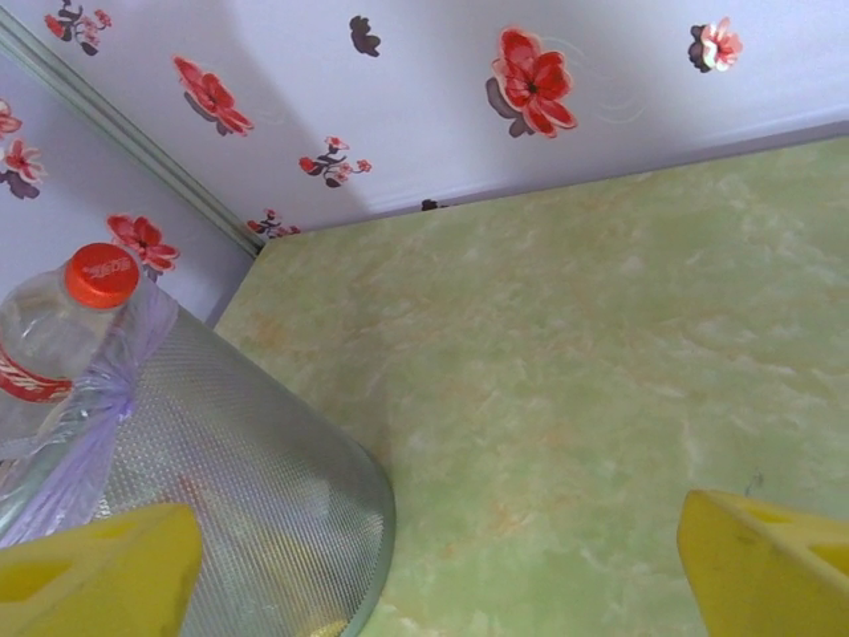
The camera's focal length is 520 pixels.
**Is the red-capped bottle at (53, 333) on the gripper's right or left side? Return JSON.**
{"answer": "left"}

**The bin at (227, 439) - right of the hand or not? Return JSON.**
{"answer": false}

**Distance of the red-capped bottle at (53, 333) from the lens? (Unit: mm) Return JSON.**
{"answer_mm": 268}

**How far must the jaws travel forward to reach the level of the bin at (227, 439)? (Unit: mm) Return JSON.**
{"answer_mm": 175}

